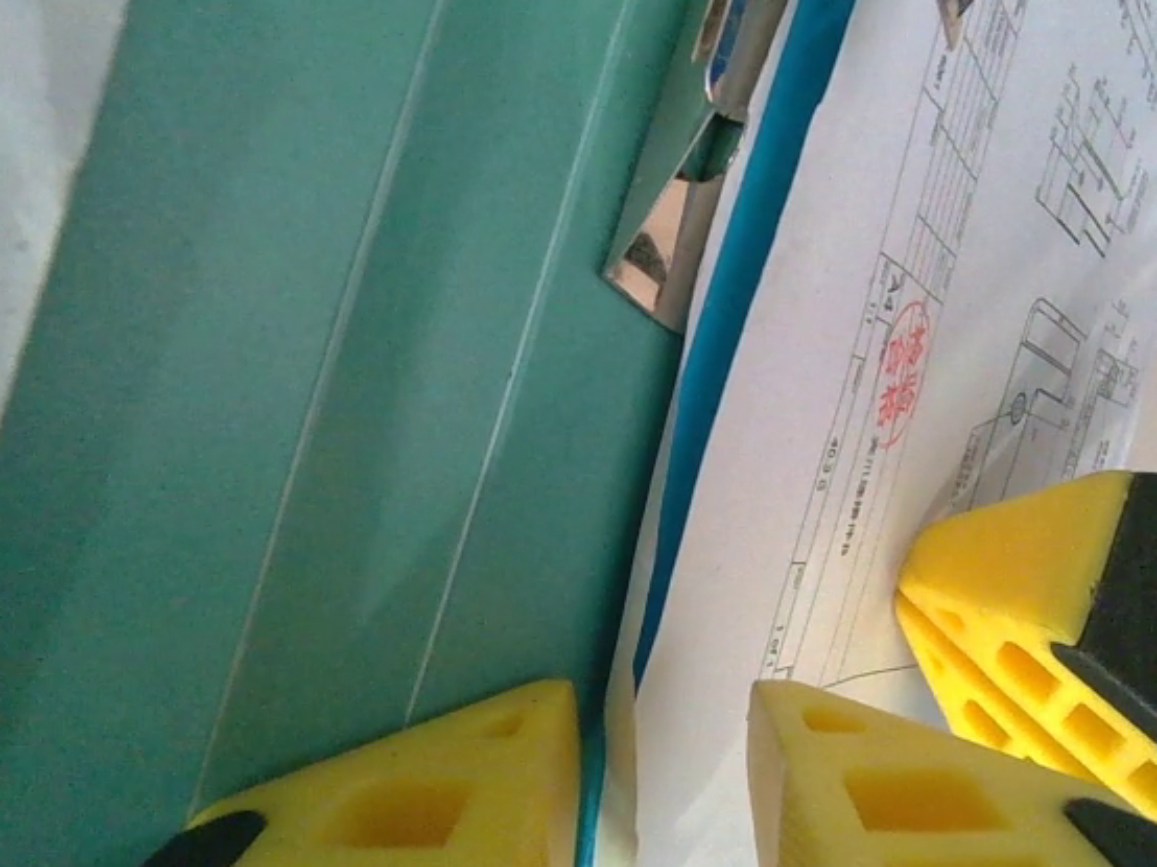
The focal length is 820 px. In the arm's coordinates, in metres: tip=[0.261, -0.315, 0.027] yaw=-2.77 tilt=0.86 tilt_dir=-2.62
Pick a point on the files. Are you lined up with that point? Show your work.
Files: at (959, 333)
Spot straight below the gripper: (622, 698)
Gap right in the picture ≈ 0.083 m
Gap up in the picture ≈ 0.029 m
Picture right, in the arm's axes = (cos(yaw), sin(yaw)) = (cos(-2.77), sin(-2.77)) = (-0.932, -0.363)
Picture up, in the arm's axes = (-sin(yaw), cos(yaw)) = (0.363, -0.932)
Move = gap right × picture right + gap up × picture up = 0.083 × (-0.932, -0.363) + 0.029 × (0.363, -0.932) = (-0.067, -0.057) m
New position = tip + move = (0.261, -0.315) + (-0.067, -0.057) = (0.194, -0.372) m
Length of the move = √((-0.067)² + (-0.057)²) = 0.088 m
Lined up (within 0.02 m)? 0.088 ≥ 0.02, so no
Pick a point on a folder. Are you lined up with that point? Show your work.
Folder: at (333, 333)
Spot straight below the gripper: (622, 698)
Gap right in the picture ≈ -0.027 m
Gap up in the picture ≈ 0.048 m
Picture right, in the arm's axes = (cos(yaw), sin(yaw)) = (cos(-2.77), sin(-2.77)) = (-0.932, -0.363)
Picture up, in the arm's axes = (-sin(yaw), cos(yaw)) = (0.363, -0.932)
Move = gap right × picture right + gap up × picture up = -0.027 × (-0.932, -0.363) + 0.048 × (0.363, -0.932) = (0.043, -0.035) m
New position = tip + move = (0.261, -0.315) + (0.043, -0.035) = (0.304, -0.350) m
Length of the move = √(0.043² + (-0.035)²) = 0.055 m
Lined up (within 0.02 m)? 0.055 ≥ 0.02, so no
